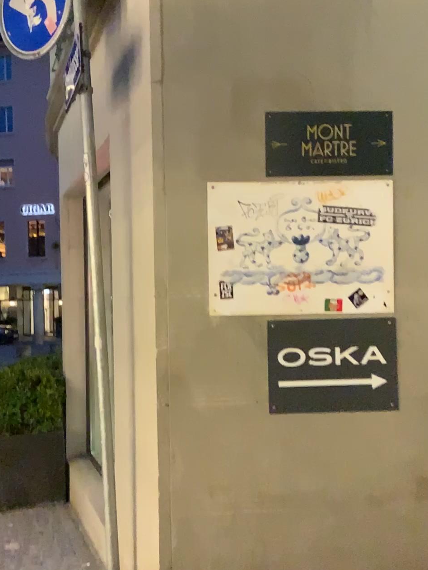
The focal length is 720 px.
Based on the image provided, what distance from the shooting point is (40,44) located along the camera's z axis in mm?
3534

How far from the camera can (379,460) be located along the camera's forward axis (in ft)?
10.1

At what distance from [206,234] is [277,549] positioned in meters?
1.37

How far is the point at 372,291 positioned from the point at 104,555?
1836 millimetres

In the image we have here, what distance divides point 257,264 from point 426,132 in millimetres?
934

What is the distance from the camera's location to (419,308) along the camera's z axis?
312 cm

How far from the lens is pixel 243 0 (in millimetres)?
3061

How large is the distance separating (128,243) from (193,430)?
2.74 ft

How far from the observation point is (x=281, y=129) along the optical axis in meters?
3.07

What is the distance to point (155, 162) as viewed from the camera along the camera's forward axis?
3019 millimetres

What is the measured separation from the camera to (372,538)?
309cm

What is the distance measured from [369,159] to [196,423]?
4.42ft

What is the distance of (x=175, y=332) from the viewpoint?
9.91 ft

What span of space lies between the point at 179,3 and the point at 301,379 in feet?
5.48

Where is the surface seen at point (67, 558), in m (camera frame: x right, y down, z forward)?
(-0.90, 1.69, 4.39)

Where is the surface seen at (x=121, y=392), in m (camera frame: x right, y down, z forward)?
(-0.41, 0.49, 3.21)

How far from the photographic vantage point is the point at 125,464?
3.21 metres

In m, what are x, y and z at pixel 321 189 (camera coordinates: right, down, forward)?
(0.46, -0.41, 3.08)
